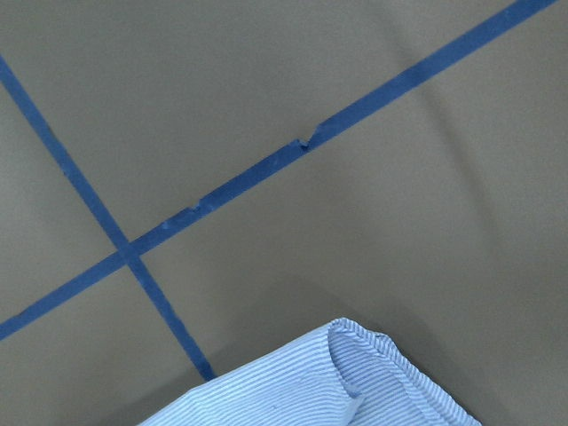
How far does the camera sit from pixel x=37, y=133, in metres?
0.244 metres.

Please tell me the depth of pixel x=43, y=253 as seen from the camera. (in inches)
10.2 inches.

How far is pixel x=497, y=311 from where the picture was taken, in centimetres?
22.0 centimetres.

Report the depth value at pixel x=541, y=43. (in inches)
7.6 inches.

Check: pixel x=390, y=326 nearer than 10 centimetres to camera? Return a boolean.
False

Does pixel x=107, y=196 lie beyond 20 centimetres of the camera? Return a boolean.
True

